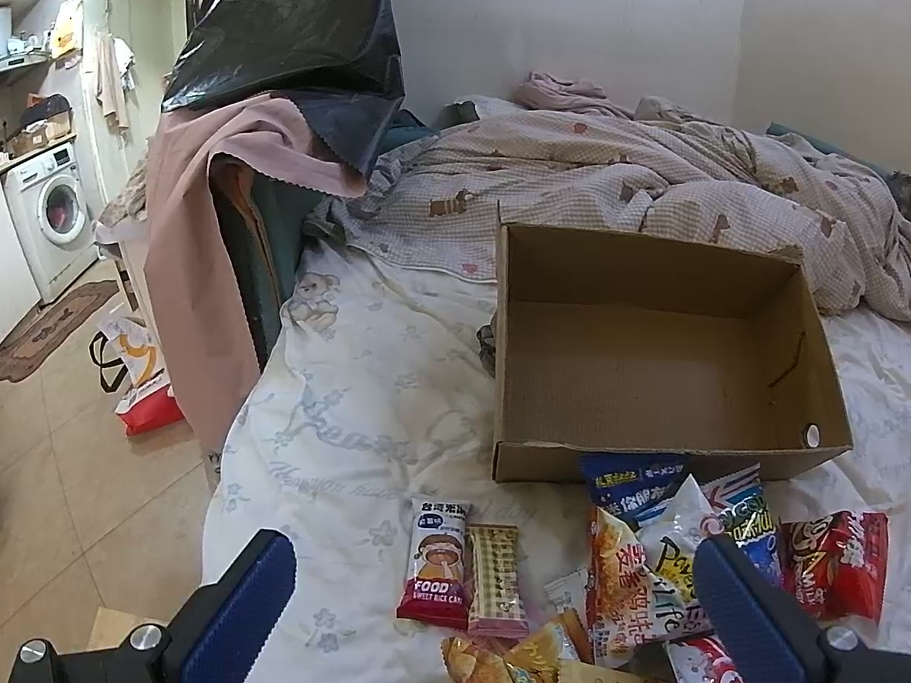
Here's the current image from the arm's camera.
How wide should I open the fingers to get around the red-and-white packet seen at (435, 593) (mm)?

37

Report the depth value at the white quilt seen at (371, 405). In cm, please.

43.0

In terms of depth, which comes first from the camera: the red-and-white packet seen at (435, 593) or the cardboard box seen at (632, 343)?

red-and-white packet

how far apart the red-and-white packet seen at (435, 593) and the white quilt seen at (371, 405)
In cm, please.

20.7

